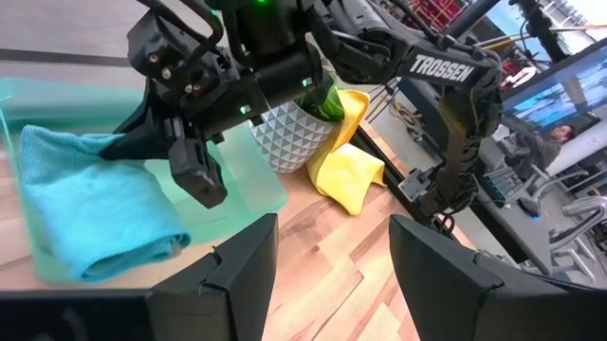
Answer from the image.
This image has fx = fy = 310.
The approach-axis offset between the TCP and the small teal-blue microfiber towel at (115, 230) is 12.0cm.
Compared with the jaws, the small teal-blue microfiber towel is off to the left.
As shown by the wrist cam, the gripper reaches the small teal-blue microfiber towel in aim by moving down.
